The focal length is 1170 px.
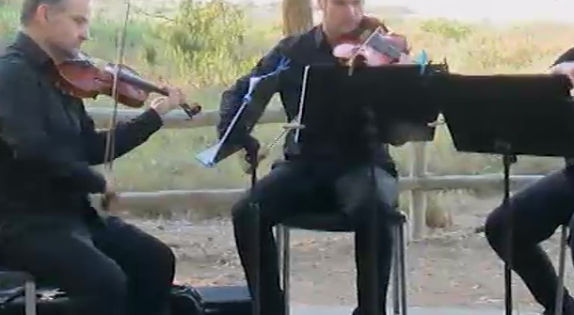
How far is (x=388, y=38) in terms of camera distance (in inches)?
108

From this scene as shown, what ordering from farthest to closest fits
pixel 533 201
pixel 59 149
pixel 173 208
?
pixel 173 208 > pixel 533 201 > pixel 59 149

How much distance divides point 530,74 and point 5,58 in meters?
1.07

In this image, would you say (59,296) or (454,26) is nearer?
(59,296)

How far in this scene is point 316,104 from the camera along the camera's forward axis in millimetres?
2550

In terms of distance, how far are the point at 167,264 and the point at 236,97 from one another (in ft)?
1.55

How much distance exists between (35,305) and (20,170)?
0.28m

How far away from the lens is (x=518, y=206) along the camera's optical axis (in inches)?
113

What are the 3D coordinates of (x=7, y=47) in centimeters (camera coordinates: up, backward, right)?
(23, -246, -59)

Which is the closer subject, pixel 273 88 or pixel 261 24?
pixel 273 88

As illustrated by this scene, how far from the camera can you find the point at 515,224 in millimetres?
2876

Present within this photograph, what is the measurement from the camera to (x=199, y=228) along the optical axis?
5.07 metres

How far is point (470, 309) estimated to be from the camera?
353cm

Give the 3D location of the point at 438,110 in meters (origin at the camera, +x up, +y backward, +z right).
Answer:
(0.10, -2.49, 0.32)

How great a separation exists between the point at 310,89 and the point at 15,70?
0.62 meters

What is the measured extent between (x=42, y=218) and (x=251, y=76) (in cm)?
65

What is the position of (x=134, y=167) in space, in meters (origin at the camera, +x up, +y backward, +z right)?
(-0.04, -5.06, -0.66)

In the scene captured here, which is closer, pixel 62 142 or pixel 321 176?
pixel 62 142

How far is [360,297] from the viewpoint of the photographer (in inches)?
112

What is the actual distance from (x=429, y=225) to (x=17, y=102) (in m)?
3.02

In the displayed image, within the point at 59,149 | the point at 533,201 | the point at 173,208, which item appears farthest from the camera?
the point at 173,208

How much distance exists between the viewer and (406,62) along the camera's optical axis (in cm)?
265

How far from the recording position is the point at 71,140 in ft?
7.93
